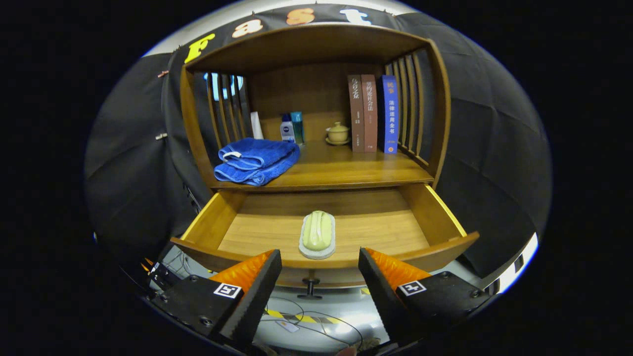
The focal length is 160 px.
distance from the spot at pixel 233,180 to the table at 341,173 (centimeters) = 24.6
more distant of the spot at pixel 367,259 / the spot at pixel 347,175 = spot at pixel 347,175
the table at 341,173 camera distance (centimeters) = 35.1
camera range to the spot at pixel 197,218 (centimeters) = 25.4
